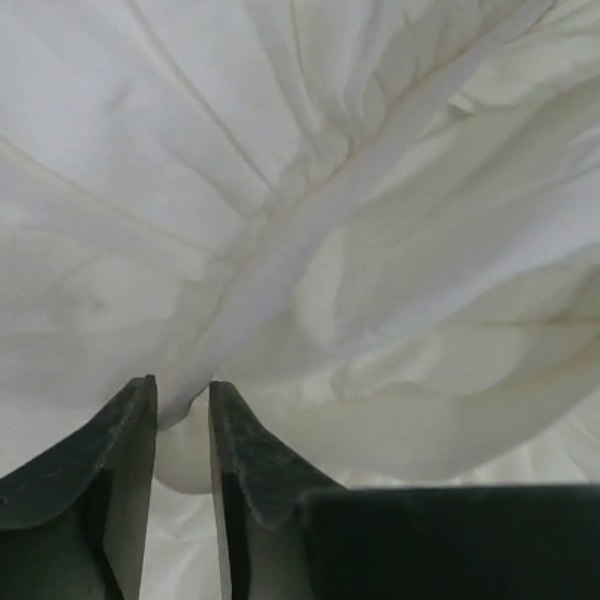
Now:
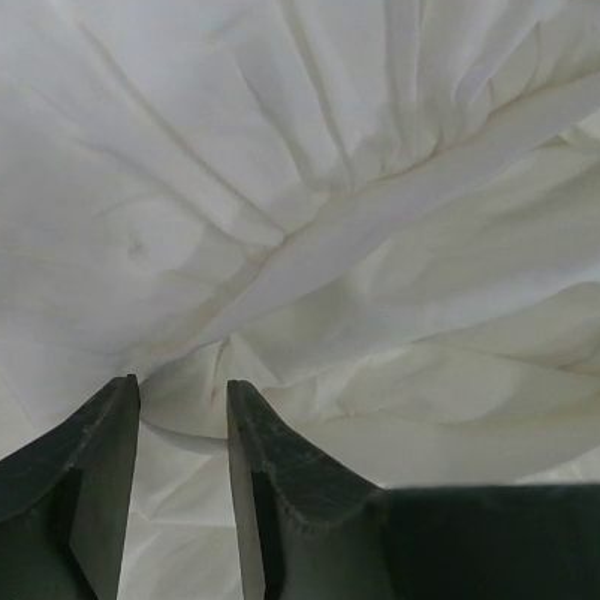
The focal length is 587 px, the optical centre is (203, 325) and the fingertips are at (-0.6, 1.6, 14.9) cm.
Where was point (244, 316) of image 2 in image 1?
[219, 346]
